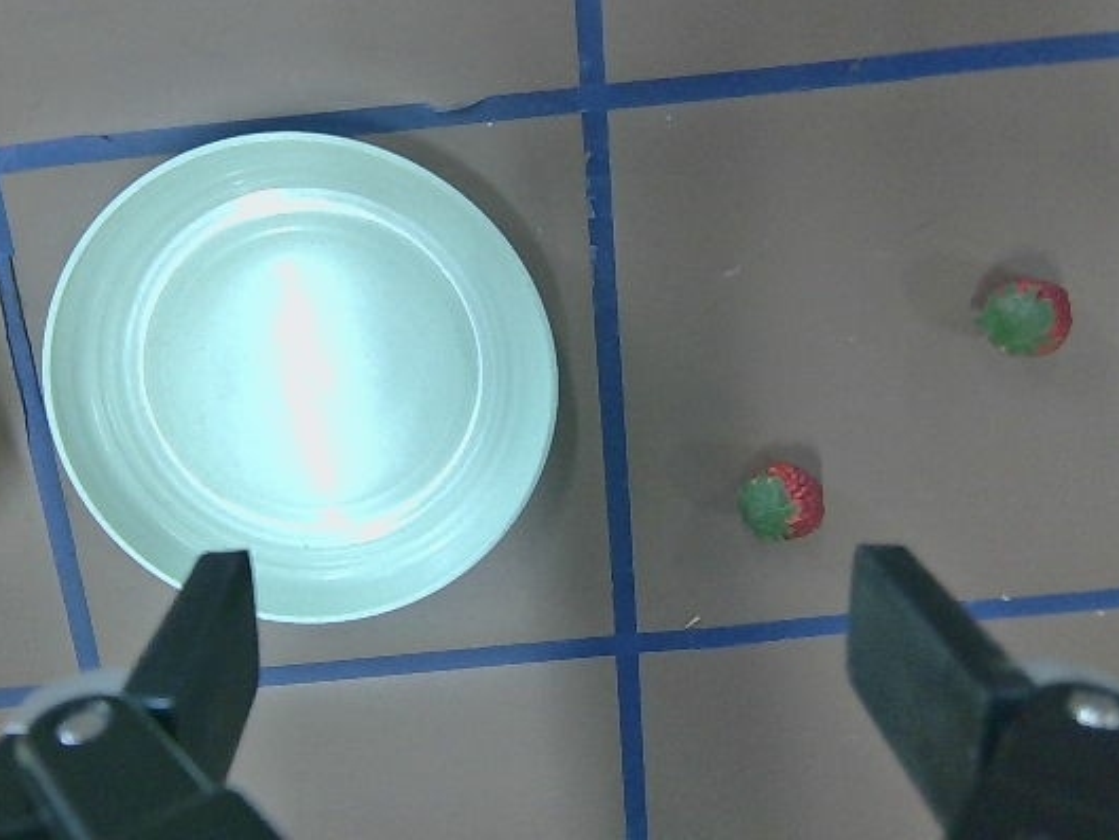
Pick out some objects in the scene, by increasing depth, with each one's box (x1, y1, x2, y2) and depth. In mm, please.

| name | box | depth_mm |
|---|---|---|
| red strawberry | [977, 279, 1072, 355] | 376 |
| red strawberry | [738, 463, 825, 542] | 392 |
| white plate | [42, 133, 556, 622] | 399 |

